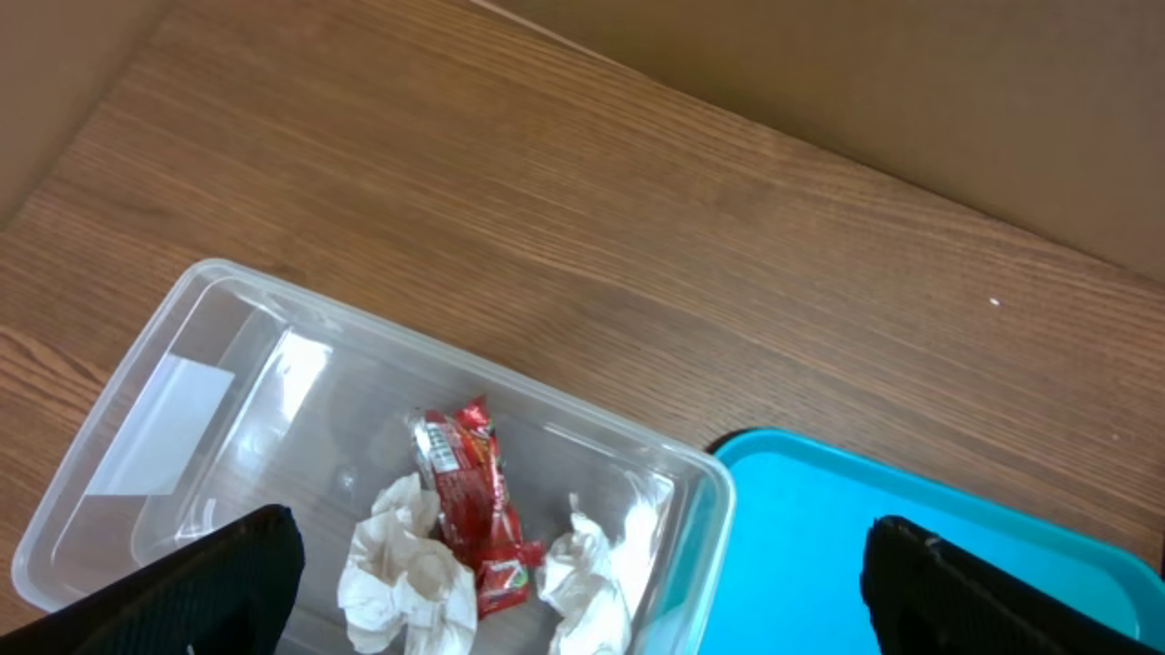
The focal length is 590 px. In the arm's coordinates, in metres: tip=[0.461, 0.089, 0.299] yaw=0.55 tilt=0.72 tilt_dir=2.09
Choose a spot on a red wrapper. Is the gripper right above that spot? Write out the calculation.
Red wrapper: at (459, 455)
Where the gripper would land: (570, 500)
Gap right in the image ≈ -0.068 m
Gap up in the image ≈ 0.027 m
Image right, in the arm's axes = (cos(yaw), sin(yaw)) = (cos(0.55), sin(0.55)) = (0.853, 0.523)
Image up, in the arm's axes = (-sin(yaw), cos(yaw)) = (-0.523, 0.853)
Move = gap right × image right + gap up × image up = -0.068 × (0.853, 0.523) + 0.027 × (-0.523, 0.853) = (-0.072, -0.013) m
Target = tip + move = (0.461, 0.089) + (-0.072, -0.013) = (0.389, 0.076) m
Distance to move = √((-0.072)² + (-0.013)²) = 0.073 m
Lined up (within 0.02 m)? 0.073 ≥ 0.02, so no
